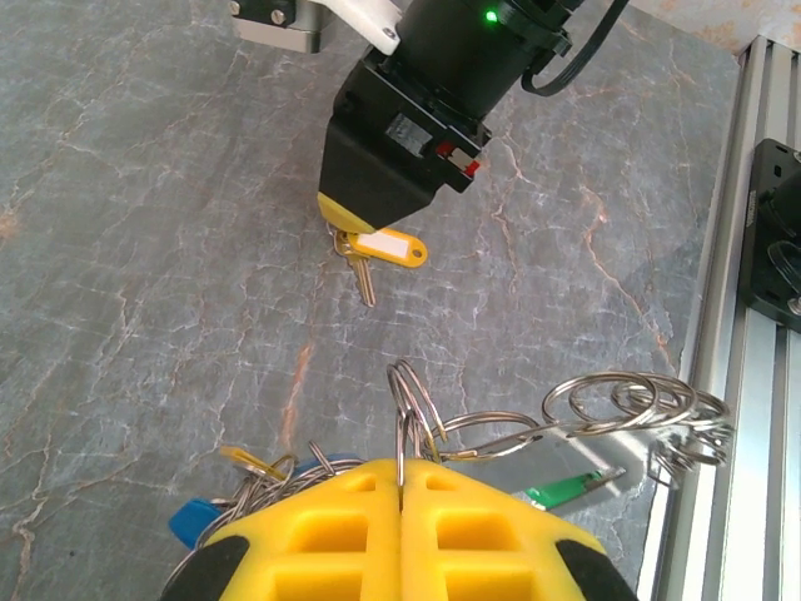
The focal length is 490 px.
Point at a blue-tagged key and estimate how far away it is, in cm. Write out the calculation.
Location: (194, 518)
Opposite edges: (180, 509), (205, 529)
Apparent size = sqrt((205 - 180)**2 + (529 - 509)**2) = 32 px
Real size ~ 1.3 cm
Depth = focal length * real size / apparent size = 490 * 1.3 / 32 = 19.9 cm
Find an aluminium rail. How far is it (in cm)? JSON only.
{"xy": [722, 251], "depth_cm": 35.7}
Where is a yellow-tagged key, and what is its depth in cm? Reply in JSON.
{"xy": [381, 247], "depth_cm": 28.2}
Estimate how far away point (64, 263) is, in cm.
24.7
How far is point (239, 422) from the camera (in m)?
0.23
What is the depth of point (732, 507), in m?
0.26
